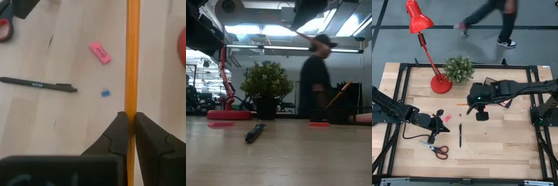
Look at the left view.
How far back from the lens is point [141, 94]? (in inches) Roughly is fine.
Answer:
13 in
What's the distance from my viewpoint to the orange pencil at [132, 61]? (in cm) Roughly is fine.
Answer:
9 cm
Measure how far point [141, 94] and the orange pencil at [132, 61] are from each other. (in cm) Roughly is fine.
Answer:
25 cm
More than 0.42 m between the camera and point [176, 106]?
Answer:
no
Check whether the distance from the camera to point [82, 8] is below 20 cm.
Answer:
no
